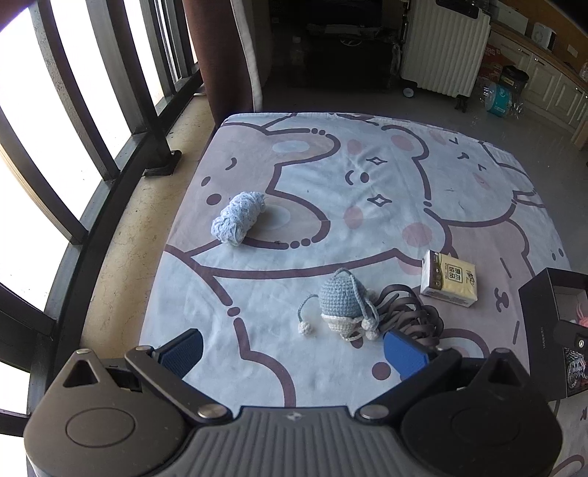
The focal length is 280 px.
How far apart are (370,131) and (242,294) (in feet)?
1.317

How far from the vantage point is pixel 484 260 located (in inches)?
13.16

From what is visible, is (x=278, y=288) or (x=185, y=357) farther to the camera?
(x=278, y=288)

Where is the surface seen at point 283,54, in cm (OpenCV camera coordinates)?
(-3.7, -88.1, 87.5)

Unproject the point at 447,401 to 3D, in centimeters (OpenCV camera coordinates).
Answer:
(4.2, 3.6, 5.9)

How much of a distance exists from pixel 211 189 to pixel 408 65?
1.028 m

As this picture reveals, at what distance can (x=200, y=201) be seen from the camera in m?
0.407

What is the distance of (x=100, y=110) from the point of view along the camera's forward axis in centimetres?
32.5

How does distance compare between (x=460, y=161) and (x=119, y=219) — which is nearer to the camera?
(x=119, y=219)

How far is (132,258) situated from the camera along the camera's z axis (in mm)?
422

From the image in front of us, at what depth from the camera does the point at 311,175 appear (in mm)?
419

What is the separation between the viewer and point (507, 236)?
35.7cm

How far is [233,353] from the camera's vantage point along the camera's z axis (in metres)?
0.288

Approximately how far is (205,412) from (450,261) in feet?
1.093

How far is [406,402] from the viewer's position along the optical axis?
6.2 cm

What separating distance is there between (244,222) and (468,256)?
0.317 meters
